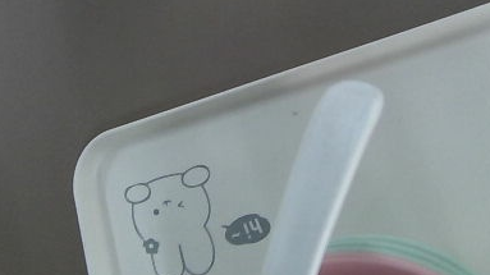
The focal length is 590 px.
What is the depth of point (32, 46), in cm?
41.7
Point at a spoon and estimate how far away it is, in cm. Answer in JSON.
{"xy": [348, 109], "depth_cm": 32.1}
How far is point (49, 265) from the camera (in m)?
0.387
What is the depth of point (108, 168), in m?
0.380
